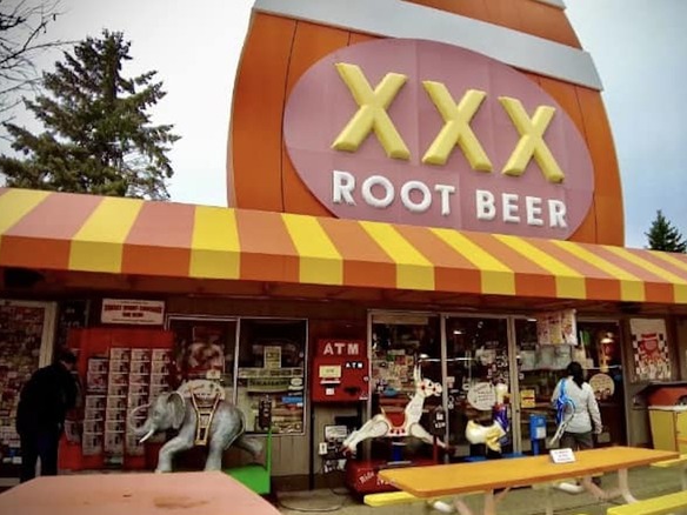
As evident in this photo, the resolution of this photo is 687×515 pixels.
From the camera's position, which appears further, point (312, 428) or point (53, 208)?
point (312, 428)

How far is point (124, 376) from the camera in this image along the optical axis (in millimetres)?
6250

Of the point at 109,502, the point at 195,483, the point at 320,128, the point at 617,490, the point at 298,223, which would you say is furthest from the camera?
the point at 320,128

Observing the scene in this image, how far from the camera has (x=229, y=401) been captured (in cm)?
652

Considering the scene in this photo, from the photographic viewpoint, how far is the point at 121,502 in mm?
2449

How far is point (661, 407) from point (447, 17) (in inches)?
264

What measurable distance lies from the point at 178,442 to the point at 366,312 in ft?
8.73

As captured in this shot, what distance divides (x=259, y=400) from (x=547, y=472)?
356 centimetres

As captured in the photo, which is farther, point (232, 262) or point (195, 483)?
point (232, 262)

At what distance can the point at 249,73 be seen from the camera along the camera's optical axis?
7005mm

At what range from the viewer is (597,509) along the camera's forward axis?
5.16 m

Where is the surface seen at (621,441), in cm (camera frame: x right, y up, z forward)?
(426, -282, 820)

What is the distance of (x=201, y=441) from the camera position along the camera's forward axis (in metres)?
5.77

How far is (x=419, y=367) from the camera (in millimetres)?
7197

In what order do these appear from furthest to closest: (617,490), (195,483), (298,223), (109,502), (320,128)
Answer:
(320,128)
(298,223)
(617,490)
(195,483)
(109,502)

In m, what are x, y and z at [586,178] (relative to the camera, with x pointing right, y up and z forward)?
(3.80, 1.24, 8.42)

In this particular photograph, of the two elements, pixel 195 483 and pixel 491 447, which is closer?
pixel 195 483

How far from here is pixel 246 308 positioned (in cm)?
673

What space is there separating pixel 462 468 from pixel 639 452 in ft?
6.01

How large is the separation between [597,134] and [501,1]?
2675 millimetres

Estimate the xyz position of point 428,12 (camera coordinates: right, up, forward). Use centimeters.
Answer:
(128, 367, 822)

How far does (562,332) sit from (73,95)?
20164 mm

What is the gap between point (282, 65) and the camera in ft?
23.6
